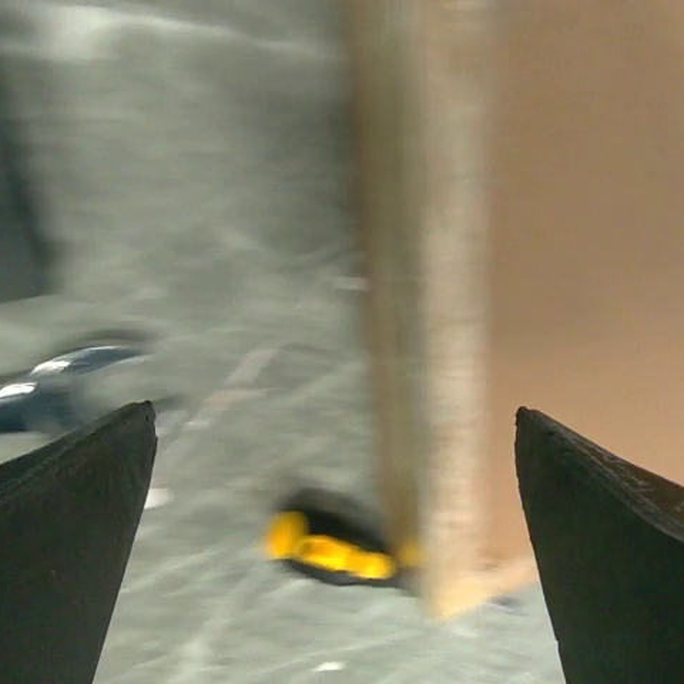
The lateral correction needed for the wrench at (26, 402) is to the left.
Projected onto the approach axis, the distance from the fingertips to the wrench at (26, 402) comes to 41 millimeters.
